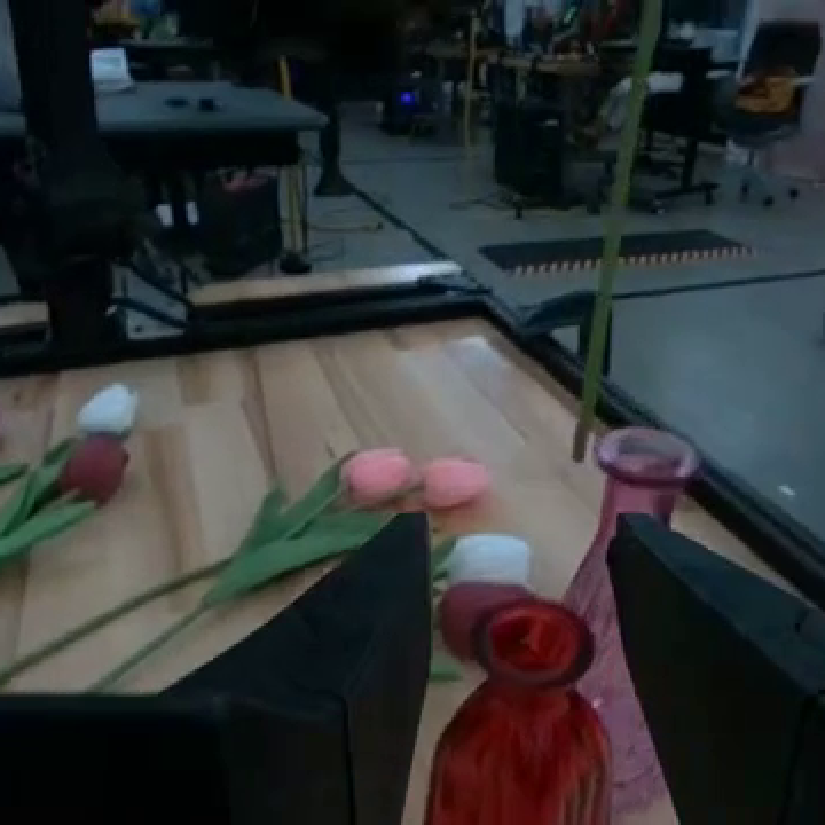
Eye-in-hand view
30 cm forward along the gripper axis — would that still leave it short of the stem located at (51, 649)? Answer yes or no.
No.
aligned with the red vase located at (521, 768) within 5 cm? Answer yes or no.
No.
Estimate how far the stem located at (51, 649) sits to the left or right of the gripper tips. (in cm)
left: 20.2
How far ahead of the fingertips, along the gripper's axis, is the red vase located at (521, 768)? (in cm) Leave out the unit.
7.2
My hand camera: how far up or down to the stem located at (51, 649) from my aim? (in cm)
down: 16.9
